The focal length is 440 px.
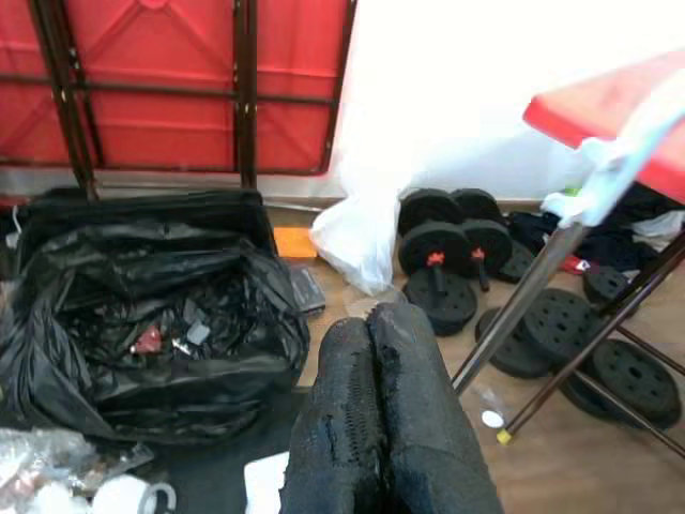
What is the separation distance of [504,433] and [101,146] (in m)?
1.156

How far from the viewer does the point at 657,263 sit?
3.073 ft

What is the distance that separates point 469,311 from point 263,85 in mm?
767

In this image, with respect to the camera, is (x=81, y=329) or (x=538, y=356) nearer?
(x=81, y=329)

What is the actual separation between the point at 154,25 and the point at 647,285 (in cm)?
117.1

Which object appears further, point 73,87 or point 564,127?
point 73,87

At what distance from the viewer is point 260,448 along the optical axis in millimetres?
848

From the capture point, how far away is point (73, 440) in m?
0.758

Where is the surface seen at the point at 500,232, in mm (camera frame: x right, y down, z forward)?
(422, -65, 1212)

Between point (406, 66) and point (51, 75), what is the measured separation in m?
0.819

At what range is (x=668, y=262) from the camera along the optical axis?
88.4 centimetres

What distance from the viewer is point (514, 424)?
0.950m

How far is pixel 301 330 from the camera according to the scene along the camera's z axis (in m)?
0.819

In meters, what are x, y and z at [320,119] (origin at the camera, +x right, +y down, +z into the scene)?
(-0.074, -0.356, 1.127)

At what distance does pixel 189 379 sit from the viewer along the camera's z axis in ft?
2.369

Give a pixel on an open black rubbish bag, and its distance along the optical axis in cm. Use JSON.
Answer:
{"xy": [150, 310], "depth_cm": 89.6}

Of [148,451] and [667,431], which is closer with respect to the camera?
[148,451]

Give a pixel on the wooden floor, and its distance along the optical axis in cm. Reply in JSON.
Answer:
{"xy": [557, 470], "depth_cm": 93.6}

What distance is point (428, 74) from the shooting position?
1188 mm
